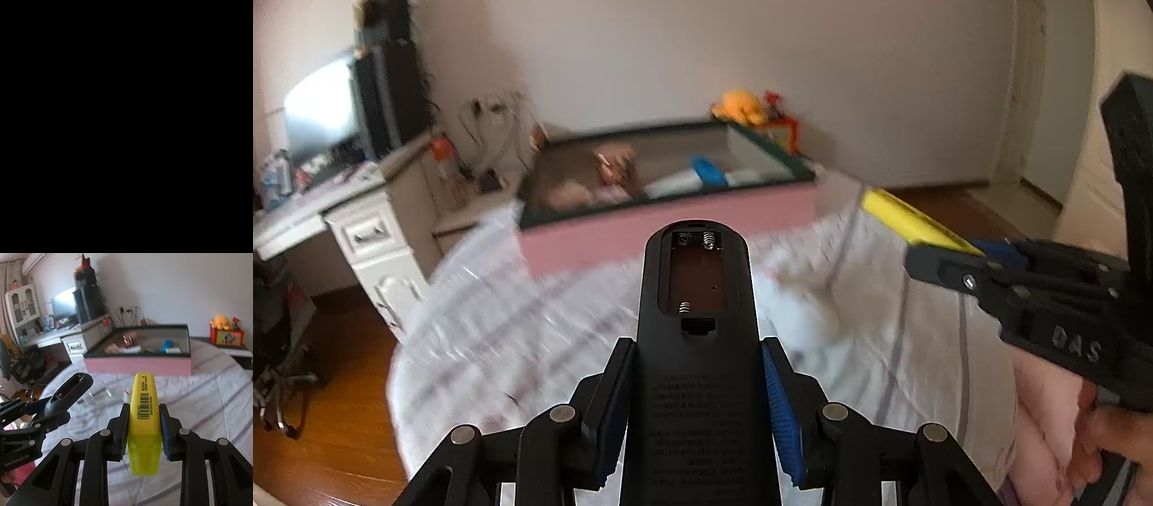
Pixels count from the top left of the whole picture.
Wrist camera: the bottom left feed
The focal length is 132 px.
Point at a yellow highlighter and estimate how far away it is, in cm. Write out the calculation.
Pixel: (145, 412)
Opposite edges: (128, 424), (160, 424)
Apparent size = 160 - 128 = 32 px
Real size ≈ 2.3 cm
Distance = focal length · real size / apparent size = 132 · 2.3 / 32 = 9.5 cm
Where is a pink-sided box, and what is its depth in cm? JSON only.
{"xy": [137, 363], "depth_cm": 29.5}
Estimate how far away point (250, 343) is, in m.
1.096
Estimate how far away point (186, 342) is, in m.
0.418
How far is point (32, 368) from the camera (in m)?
1.298
